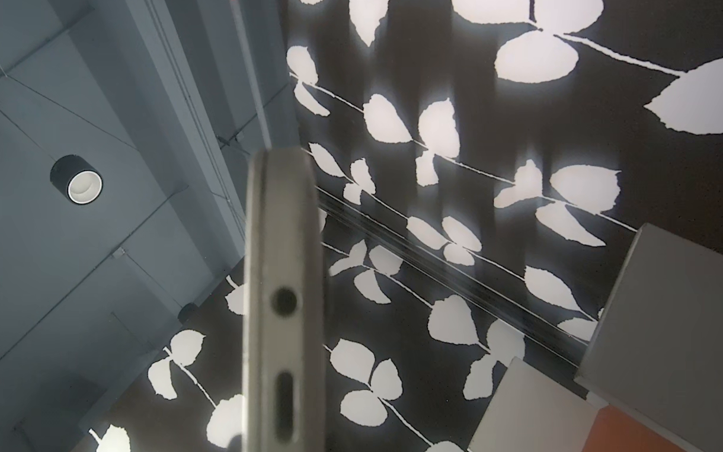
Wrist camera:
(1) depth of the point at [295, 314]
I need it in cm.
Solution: 6.4 cm
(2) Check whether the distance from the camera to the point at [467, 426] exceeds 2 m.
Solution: no
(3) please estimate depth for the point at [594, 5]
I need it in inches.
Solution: 17.0 in
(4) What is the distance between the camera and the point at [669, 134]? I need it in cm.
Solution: 48.6 cm
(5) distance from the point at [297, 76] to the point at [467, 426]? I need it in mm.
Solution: 682 mm
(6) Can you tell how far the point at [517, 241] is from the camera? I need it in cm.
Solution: 73.1 cm
